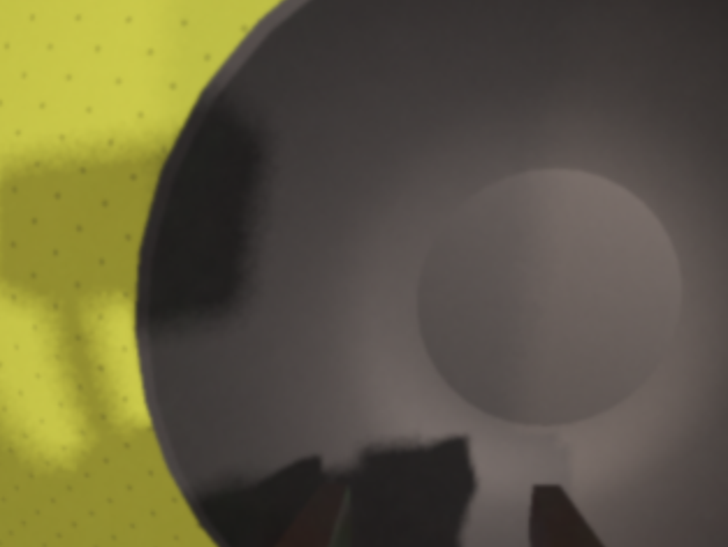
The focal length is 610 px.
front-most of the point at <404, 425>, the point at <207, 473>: The point at <207, 473>
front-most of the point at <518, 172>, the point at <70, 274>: The point at <518, 172>
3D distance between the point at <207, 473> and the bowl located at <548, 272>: 0.10 meters
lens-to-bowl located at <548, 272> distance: 0.15 meters
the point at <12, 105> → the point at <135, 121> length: 0.05 meters
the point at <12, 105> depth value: 0.16 meters
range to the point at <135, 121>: 0.16 meters
